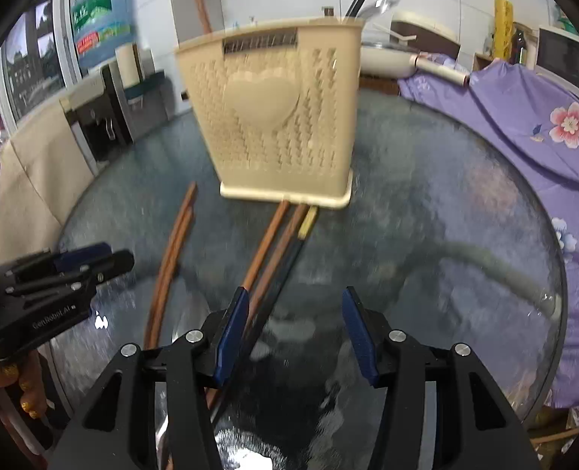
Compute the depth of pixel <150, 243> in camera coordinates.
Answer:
The depth is 19.5 cm.
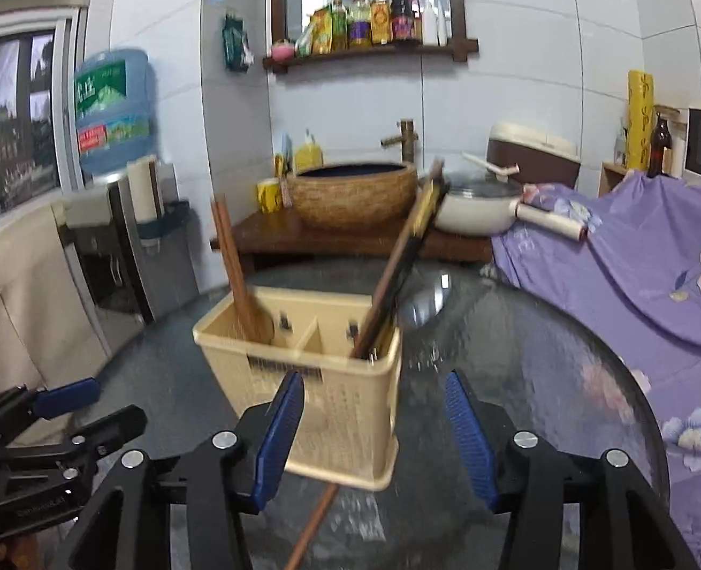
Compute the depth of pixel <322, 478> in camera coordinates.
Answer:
The depth is 26.4 cm.
